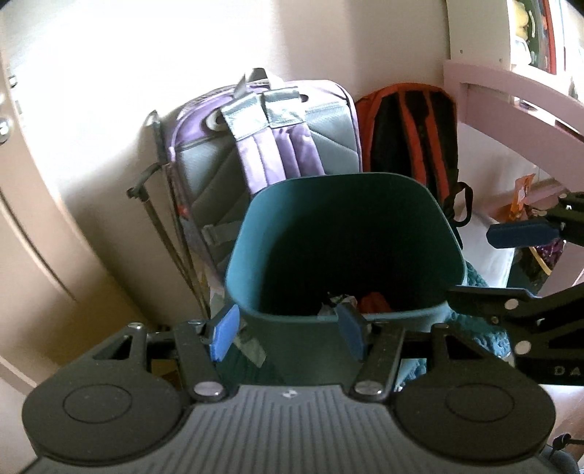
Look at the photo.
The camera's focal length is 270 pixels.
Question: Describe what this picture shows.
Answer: A black gripper is in front of an open teal bin with a few items at the bottom, with a purple and grey bag-like item with straps and a black and red backpack behind it against a pale wall.

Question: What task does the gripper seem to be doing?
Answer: Reaching toward an open bin

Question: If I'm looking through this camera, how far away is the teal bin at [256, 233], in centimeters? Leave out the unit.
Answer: 34.3

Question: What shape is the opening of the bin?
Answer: It is a rectangle with rounded corners.

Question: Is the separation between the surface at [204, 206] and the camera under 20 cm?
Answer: nope

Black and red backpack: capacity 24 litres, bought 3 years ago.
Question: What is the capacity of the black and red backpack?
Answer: 24 litres

